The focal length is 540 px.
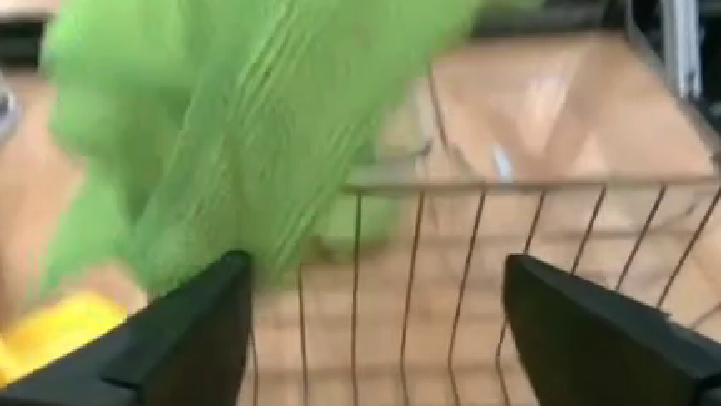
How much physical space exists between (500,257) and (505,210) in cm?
4.6

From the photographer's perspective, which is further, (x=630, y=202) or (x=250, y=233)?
(x=630, y=202)

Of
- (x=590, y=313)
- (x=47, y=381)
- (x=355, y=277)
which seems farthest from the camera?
(x=355, y=277)

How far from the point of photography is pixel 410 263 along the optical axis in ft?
1.211

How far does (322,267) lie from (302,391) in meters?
0.087

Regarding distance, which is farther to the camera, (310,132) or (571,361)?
(310,132)

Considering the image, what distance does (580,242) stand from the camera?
39.5cm

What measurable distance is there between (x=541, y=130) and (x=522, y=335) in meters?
0.405

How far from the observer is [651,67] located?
0.544 m

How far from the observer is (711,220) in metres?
0.411

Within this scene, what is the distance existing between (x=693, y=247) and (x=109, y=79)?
0.406 m

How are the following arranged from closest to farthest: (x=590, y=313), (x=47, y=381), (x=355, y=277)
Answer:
(x=47, y=381)
(x=590, y=313)
(x=355, y=277)

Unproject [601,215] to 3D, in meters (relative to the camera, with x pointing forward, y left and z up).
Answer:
(0.413, -0.180, -0.009)

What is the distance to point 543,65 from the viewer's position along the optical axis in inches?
21.35

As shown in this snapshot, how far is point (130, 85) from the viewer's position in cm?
11.9

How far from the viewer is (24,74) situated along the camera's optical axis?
19.50 inches

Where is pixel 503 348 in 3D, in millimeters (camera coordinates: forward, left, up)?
(336, -87, -89)

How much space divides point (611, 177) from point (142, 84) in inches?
16.02

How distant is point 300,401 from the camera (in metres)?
0.307

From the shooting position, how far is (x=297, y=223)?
0.119 metres

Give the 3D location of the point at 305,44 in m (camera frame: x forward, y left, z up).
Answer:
(0.104, 0.011, 0.031)

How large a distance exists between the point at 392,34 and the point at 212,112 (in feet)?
0.130

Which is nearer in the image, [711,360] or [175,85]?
[711,360]
